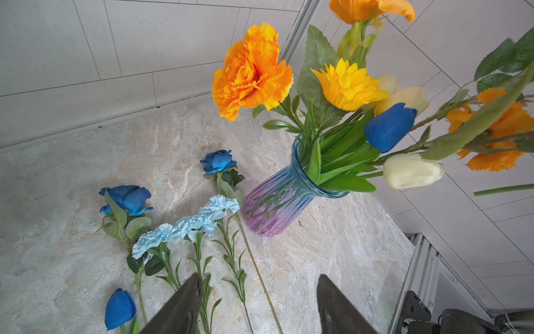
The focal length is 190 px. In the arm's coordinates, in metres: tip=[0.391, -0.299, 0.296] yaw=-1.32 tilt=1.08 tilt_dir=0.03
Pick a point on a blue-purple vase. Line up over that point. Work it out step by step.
Blue-purple vase: at (277, 207)
Going straight down, the gripper lands at: (200, 294)
Error right in the picture ≈ 0.097 m
Error up in the picture ≈ 0.116 m
Picture right, in the arm's axes = (cos(yaw), sin(yaw)) = (cos(-1.32), sin(-1.32)) = (0.248, -0.969)
Picture up, in the arm's axes = (-sin(yaw), cos(yaw)) = (0.969, 0.248)
Move = error right × picture right + error up × picture up = 0.097 × (0.248, -0.969) + 0.116 × (0.969, 0.248) = (0.136, -0.065) m
Target = tip + move = (0.391, -0.299) + (0.136, -0.065) = (0.527, -0.364) m
Distance to move = √(0.136² + (-0.065)²) = 0.151 m
Lined up before moving (within 0.02 m)? 0.151 ≥ 0.02, so no
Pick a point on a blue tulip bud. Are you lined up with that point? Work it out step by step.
Blue tulip bud: at (388, 127)
Going straight down, the gripper lands at: (200, 294)
Error right in the picture ≈ 0.119 m
Error up in the picture ≈ 0.119 m
Picture right, in the arm's axes = (cos(yaw), sin(yaw)) = (cos(-1.32), sin(-1.32)) = (0.248, -0.969)
Picture up, in the arm's axes = (-sin(yaw), cos(yaw)) = (0.969, 0.248)
Move = error right × picture right + error up × picture up = 0.119 × (0.248, -0.969) + 0.119 × (0.969, 0.248) = (0.145, -0.086) m
Target = tip + move = (0.391, -0.299) + (0.145, -0.086) = (0.536, -0.385) m
Distance to move = √(0.145² + (-0.086)²) = 0.169 m
Lined up (within 0.02 m)? 0.169 ≥ 0.02, so no
